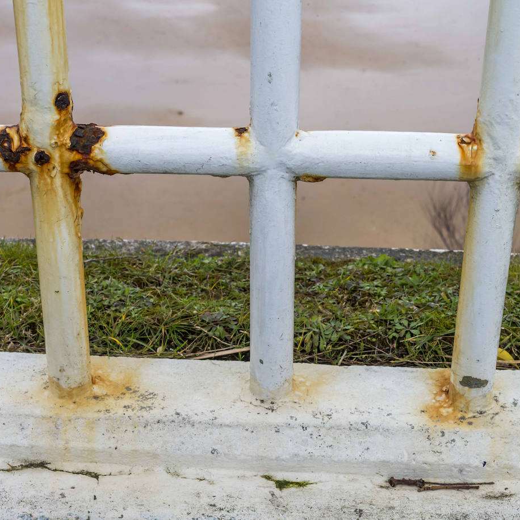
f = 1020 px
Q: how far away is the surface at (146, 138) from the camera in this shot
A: around 912 mm
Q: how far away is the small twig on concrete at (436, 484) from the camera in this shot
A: around 962 mm
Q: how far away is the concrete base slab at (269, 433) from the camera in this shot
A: around 980 mm
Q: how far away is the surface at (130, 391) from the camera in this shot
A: around 1022 mm
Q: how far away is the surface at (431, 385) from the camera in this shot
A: around 1024 mm
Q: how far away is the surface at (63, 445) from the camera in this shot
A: around 985 mm
